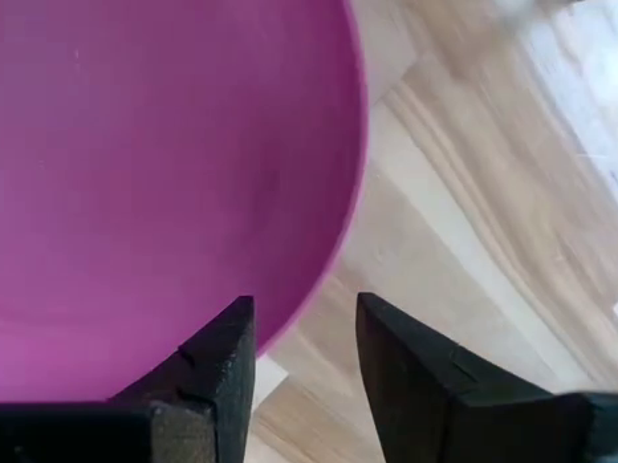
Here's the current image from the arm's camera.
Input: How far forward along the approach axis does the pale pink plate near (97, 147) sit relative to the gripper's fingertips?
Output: Around 2.1 in
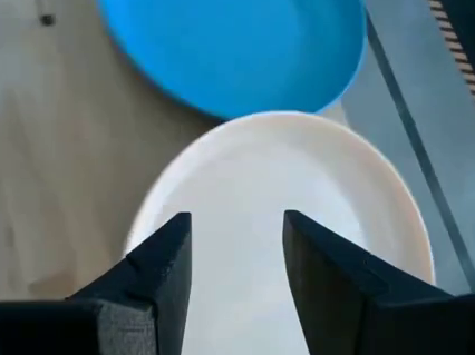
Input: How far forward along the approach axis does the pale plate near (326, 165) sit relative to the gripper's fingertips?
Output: Around 4.9 in
